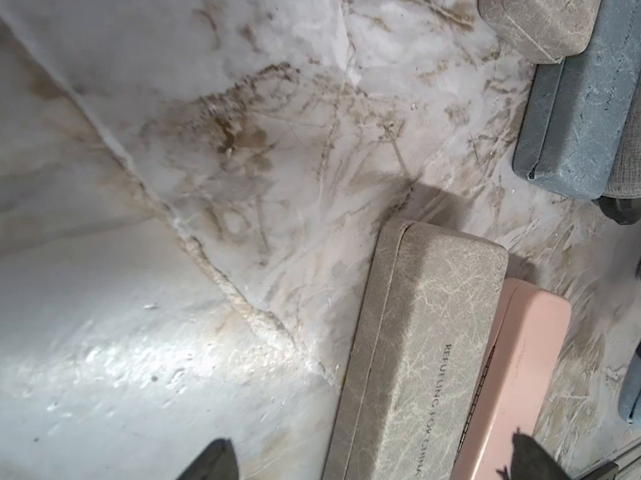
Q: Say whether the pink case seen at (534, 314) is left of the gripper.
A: no
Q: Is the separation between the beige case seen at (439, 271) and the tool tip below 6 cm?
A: no
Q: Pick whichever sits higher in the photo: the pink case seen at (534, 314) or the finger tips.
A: the pink case seen at (534, 314)
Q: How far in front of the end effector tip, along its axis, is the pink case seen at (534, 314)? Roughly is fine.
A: 5 in
